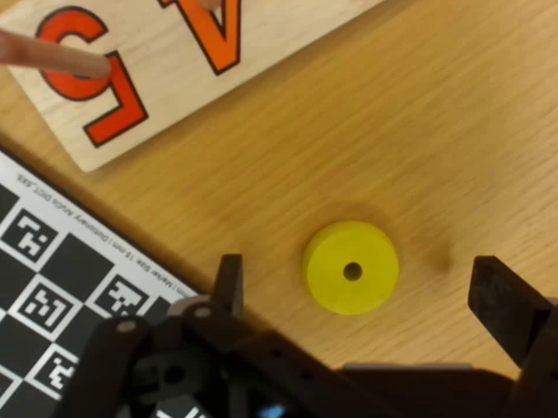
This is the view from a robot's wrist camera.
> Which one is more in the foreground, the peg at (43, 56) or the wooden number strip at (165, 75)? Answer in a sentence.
Of the two, the peg at (43, 56) and the wooden number strip at (165, 75), the one nearest the camera is the peg.
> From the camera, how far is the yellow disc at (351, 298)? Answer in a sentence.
From the lens, the yellow disc at (351, 298) is about 6.5 inches away.
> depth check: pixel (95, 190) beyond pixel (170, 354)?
Yes.
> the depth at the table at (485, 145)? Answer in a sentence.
Looking through the camera, the table at (485, 145) is about 6.2 inches away.
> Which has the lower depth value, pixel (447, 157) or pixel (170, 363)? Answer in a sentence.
For pixel (447, 157) versus pixel (170, 363), closer to the camera is pixel (170, 363).
